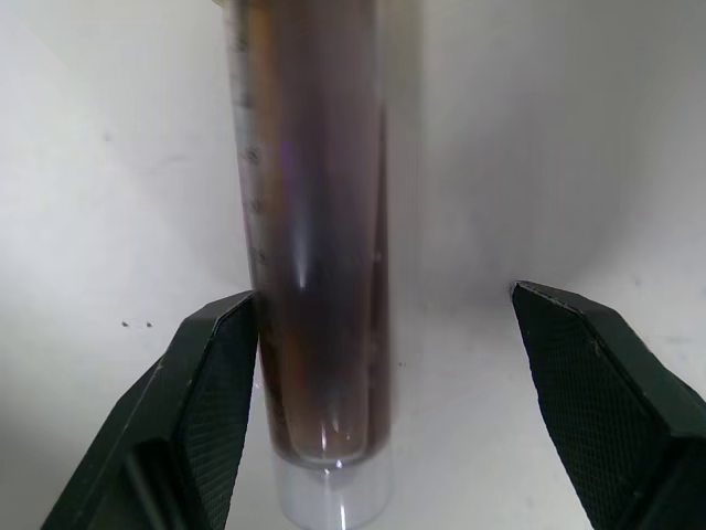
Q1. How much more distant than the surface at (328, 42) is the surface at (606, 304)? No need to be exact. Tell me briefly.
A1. About 36 mm further away.

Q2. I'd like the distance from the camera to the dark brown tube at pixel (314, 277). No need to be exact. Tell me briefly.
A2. I'd say 80 mm.

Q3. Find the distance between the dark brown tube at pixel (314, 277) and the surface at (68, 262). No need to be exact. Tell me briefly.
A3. The distance is about 69 mm.

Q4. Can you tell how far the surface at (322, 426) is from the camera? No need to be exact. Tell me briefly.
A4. Approximately 92 mm.

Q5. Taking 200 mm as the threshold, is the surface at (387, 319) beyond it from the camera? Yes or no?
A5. no

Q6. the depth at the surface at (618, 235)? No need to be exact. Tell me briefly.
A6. Depth: 99 mm.

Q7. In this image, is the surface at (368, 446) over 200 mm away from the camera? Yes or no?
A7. no

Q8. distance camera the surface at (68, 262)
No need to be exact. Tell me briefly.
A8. Depth: 108 mm.

